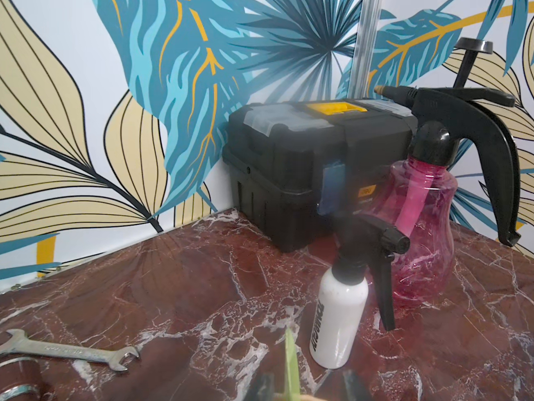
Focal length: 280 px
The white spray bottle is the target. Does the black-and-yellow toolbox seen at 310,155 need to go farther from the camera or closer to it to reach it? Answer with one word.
closer
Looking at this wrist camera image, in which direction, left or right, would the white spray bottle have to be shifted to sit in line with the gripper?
left
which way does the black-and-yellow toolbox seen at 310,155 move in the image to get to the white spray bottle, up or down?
down
